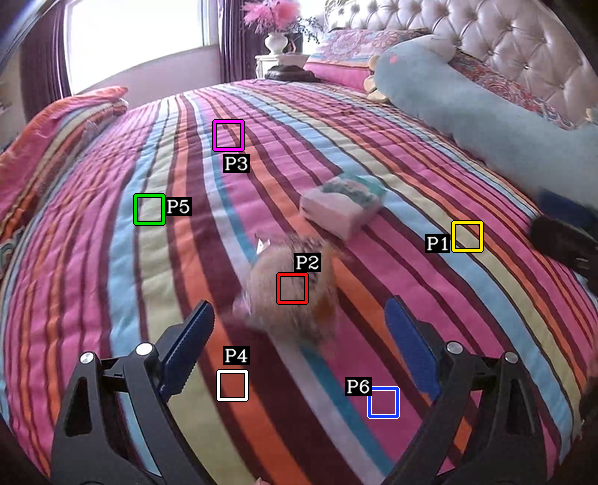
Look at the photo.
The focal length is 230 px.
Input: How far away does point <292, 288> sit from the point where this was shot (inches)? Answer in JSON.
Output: {"value_in": 5.2}
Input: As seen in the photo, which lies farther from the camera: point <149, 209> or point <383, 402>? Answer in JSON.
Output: {"value": "point <149, 209>"}
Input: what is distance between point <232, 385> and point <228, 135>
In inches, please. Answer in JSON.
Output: {"value_in": 14.3}
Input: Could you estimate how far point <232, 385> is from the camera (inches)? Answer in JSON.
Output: {"value_in": 4.4}
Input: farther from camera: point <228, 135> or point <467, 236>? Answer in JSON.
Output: {"value": "point <228, 135>"}
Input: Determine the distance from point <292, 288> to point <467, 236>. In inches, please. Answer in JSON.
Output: {"value_in": 7.7}
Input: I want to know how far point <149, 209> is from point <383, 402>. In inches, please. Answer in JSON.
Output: {"value_in": 10.7}
